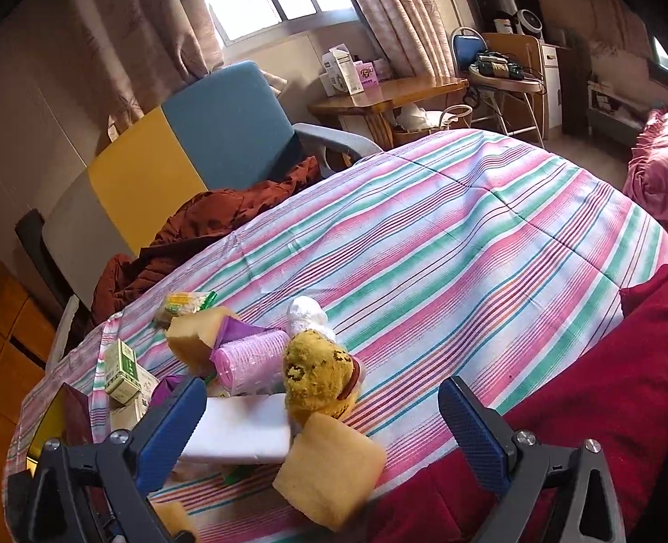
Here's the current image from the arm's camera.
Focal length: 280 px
Taking depth into account, the spot at (x=383, y=130) and the spot at (x=111, y=337) are 974mm apart.
Ranking the spot at (x=532, y=455) and the spot at (x=85, y=242) by depth, the farther comes out as the spot at (x=85, y=242).
In the depth comparison of the spot at (x=487, y=180) and the spot at (x=383, y=130), the closer one is the spot at (x=487, y=180).
The 3D distance between the spot at (x=487, y=180) and the spot at (x=85, y=242) comes to 1265mm.
Relative to the camera, the spot at (x=487, y=165) sits at a depth of 380mm.
The spot at (x=111, y=337) appears at a camera distance of 412mm.
The estimated depth of the spot at (x=118, y=229) from the camera is 812mm.
Taking depth into account, the spot at (x=118, y=229) and the spot at (x=532, y=455) are 1175mm apart.
